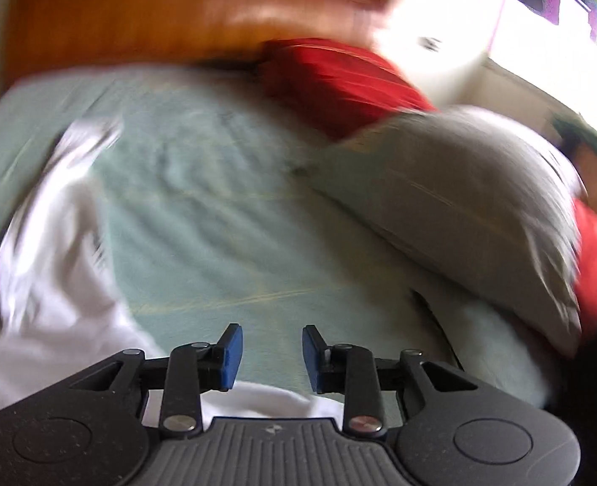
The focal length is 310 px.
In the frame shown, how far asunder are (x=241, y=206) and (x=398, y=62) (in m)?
1.661

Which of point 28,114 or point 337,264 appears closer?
point 337,264

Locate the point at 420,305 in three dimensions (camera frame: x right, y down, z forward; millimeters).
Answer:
(130, 64, 312)

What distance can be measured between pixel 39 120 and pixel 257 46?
861 millimetres

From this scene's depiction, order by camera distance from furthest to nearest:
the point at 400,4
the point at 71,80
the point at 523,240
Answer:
the point at 400,4 → the point at 71,80 → the point at 523,240

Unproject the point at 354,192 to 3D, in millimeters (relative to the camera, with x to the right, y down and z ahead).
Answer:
(76, -68, 419)

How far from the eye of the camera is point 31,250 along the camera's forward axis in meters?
0.206

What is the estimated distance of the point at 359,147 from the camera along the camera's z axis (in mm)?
438

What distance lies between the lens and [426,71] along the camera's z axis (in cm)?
165.7

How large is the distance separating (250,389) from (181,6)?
1137mm

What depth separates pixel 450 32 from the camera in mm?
1508

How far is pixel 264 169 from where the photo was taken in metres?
0.447

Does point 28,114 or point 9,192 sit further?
point 28,114

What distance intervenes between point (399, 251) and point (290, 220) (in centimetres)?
14.0

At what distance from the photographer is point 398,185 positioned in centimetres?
38.5

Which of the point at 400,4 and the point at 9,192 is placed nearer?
the point at 9,192

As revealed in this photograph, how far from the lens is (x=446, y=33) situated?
150.9cm

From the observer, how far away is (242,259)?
293 mm

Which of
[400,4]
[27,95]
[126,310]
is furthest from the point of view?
[400,4]

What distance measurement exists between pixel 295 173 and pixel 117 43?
0.852m

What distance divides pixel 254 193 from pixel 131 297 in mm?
215

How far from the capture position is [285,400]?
6.94 inches

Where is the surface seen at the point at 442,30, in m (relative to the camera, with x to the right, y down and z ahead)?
(0.925, -1.324, 1.480)
